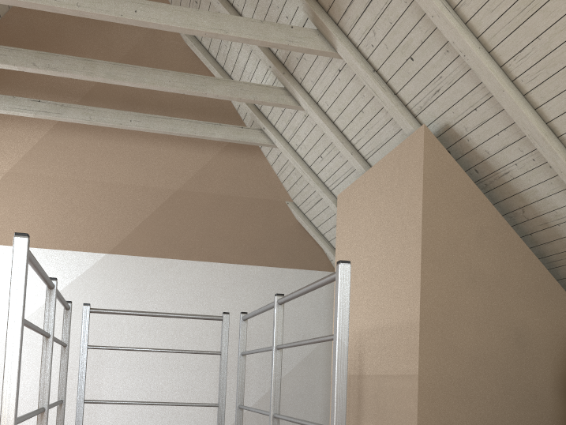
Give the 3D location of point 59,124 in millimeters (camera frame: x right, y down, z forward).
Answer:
(-1309, -503, 4255)

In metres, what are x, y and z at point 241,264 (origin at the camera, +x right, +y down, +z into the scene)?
(-0.29, 0.36, 4.81)

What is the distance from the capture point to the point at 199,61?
167 inches

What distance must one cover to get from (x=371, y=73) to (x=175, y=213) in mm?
2019

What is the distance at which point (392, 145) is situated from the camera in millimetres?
3261

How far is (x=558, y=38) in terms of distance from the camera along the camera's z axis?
2147mm

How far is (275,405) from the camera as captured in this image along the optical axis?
2.47m

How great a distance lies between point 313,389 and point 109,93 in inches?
91.1

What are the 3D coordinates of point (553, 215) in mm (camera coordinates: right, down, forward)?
(1045, 10, 2680)

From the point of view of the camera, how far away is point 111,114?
3998 millimetres

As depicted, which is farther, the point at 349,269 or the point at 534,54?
the point at 534,54

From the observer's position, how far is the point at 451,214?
278cm

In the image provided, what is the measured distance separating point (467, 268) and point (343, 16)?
112 centimetres

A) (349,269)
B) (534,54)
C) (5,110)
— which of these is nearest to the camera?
(349,269)

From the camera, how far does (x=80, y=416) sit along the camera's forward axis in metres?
3.08

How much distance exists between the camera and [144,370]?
450 cm

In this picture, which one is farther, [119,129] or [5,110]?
[119,129]

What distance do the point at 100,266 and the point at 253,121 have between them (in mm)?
1388

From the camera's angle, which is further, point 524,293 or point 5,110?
point 5,110

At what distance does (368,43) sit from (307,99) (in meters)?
0.69

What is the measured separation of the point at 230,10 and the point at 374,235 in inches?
51.0

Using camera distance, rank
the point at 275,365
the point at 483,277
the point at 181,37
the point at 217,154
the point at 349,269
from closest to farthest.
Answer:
1. the point at 349,269
2. the point at 275,365
3. the point at 483,277
4. the point at 181,37
5. the point at 217,154

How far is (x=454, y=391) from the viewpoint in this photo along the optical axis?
8.58 ft
